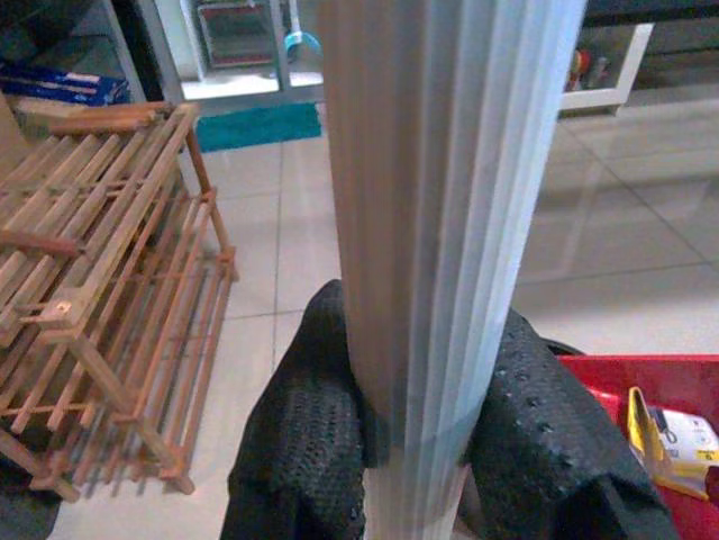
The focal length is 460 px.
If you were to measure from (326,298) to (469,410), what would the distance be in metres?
0.03

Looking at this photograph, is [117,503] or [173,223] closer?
[117,503]

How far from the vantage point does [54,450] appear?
2.422ft

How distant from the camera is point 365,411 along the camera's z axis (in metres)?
0.07

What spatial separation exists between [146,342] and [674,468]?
0.70m

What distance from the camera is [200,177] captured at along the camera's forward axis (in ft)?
3.14

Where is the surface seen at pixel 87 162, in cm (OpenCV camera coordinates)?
(-45.8, -17.4, 75.4)

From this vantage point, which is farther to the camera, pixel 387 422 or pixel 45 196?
pixel 45 196

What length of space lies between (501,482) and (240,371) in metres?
0.94

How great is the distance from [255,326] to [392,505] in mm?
983

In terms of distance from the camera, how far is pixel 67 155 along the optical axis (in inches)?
31.15

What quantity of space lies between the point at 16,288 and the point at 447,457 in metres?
0.64

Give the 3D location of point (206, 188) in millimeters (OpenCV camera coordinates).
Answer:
(-334, -168, 969)

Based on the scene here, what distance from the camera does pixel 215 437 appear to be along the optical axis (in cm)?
84.6

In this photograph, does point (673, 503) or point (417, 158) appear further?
point (673, 503)

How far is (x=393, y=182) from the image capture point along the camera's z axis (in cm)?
5.4

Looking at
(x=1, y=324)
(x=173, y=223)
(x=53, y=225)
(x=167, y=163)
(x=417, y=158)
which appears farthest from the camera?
(x=173, y=223)

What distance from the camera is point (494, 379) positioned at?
6.6 centimetres

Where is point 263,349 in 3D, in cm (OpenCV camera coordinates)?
(-21.6, 17.4, 98.4)

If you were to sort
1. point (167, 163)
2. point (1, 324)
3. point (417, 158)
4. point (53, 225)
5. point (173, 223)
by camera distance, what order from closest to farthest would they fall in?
1. point (417, 158)
2. point (1, 324)
3. point (53, 225)
4. point (167, 163)
5. point (173, 223)

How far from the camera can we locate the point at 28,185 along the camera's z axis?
2.277 feet

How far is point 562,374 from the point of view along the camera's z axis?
0.210ft

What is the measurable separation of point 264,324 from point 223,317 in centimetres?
10.4
